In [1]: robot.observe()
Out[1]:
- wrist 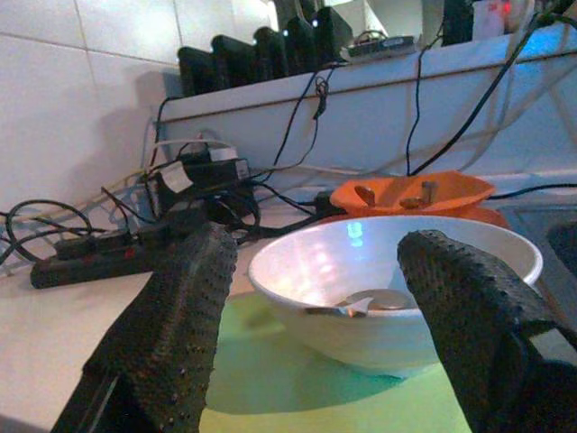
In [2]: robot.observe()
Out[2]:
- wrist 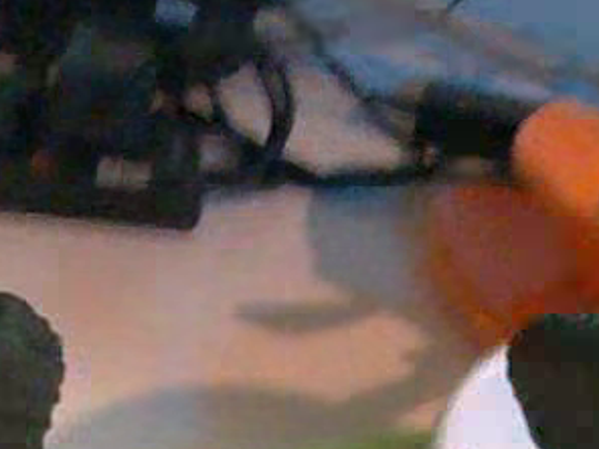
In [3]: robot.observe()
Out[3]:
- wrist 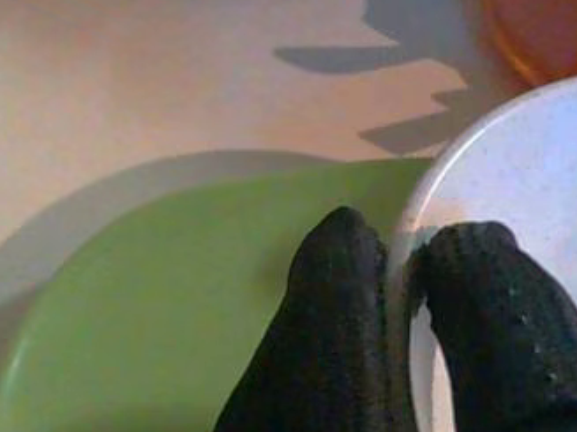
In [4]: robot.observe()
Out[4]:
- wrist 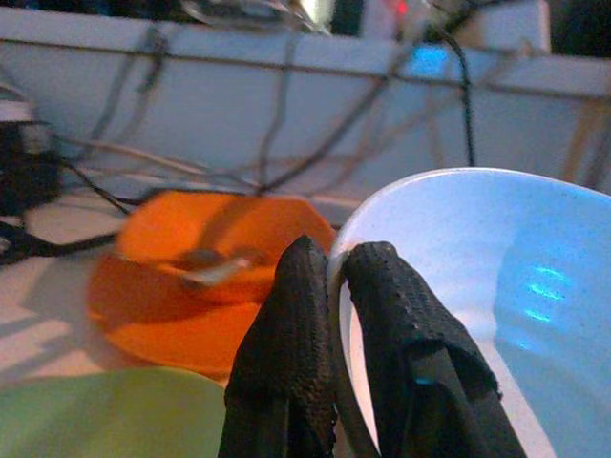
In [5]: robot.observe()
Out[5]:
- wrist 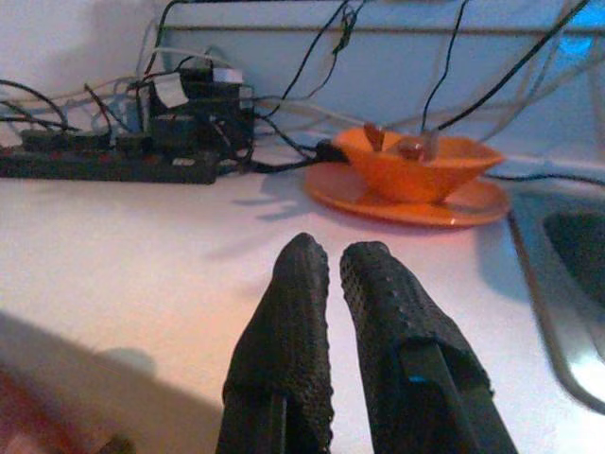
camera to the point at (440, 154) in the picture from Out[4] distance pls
474 millimeters.

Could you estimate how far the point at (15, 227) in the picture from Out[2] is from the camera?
347 millimeters.

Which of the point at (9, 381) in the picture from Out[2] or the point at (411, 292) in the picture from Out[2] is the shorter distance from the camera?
The point at (9, 381) in the picture from Out[2].

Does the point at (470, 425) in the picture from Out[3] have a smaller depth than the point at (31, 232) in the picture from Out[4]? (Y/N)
Y.

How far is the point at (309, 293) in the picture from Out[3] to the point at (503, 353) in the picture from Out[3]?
22 millimeters.

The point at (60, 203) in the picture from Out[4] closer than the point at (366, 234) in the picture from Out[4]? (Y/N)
N.

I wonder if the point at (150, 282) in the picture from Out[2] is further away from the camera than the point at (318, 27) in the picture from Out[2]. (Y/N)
N.

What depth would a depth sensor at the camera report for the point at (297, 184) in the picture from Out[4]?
512 millimeters.

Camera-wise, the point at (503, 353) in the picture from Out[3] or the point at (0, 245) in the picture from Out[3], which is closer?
The point at (503, 353) in the picture from Out[3].

